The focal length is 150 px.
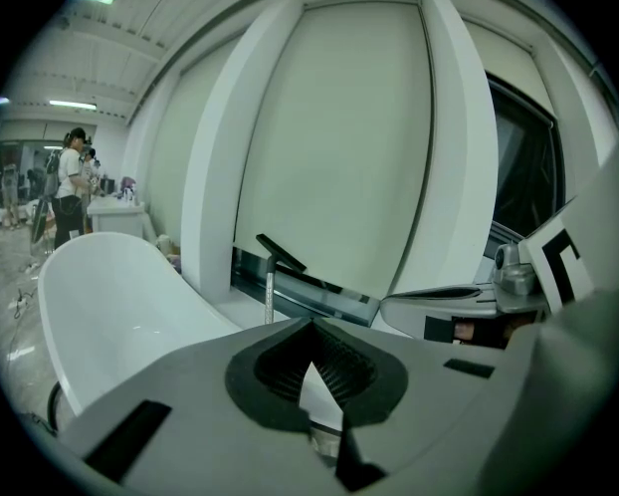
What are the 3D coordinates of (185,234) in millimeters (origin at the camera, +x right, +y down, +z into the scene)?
(-619, -65, 626)

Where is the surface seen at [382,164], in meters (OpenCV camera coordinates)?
(0.255, -0.289, 0.454)

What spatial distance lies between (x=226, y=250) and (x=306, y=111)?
76.7cm

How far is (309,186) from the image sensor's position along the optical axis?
22.30 inches

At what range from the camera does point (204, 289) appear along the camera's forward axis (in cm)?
66.1

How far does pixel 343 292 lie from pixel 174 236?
1.343 m

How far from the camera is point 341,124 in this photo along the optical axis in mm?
474

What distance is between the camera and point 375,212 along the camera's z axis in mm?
493

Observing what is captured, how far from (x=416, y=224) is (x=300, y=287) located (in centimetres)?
71.6

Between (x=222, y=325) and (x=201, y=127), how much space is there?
89.0cm

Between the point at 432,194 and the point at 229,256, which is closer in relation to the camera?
the point at 432,194

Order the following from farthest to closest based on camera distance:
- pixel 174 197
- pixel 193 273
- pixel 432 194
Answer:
pixel 174 197
pixel 193 273
pixel 432 194

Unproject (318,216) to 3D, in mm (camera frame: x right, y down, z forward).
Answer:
(37, -122, 573)

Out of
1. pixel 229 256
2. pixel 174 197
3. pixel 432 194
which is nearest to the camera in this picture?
pixel 432 194

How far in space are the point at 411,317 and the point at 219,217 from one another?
76.5cm

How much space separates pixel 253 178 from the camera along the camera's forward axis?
2.156 feet

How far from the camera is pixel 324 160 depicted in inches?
20.68

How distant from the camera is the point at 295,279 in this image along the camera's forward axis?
94.9 cm

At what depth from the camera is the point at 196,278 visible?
638 millimetres

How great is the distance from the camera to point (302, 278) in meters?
0.935

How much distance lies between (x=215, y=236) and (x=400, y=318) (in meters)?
0.762

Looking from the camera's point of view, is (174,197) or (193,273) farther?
(174,197)

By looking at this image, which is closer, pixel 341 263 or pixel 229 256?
pixel 341 263
